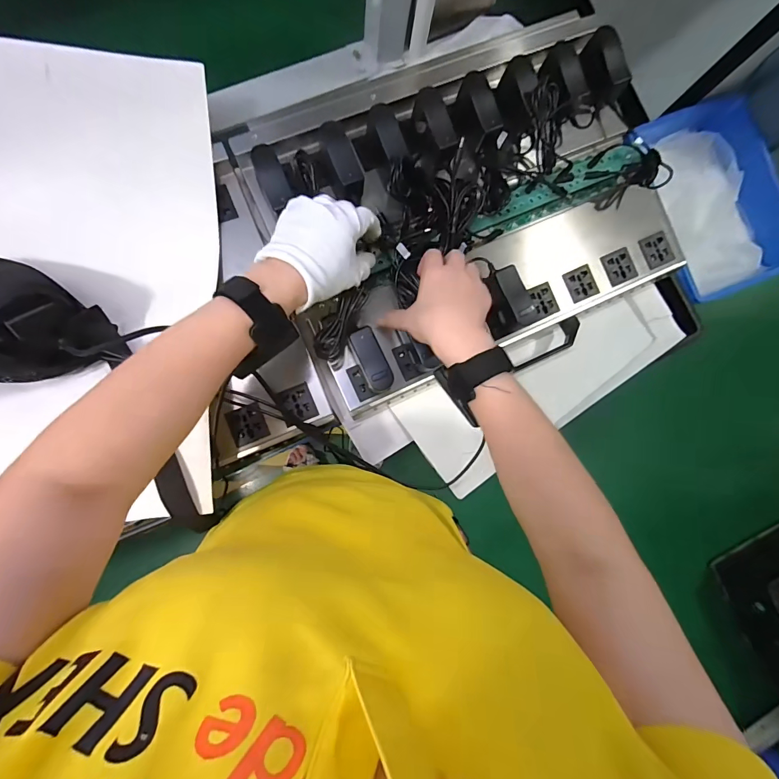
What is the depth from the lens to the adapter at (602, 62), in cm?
48.8
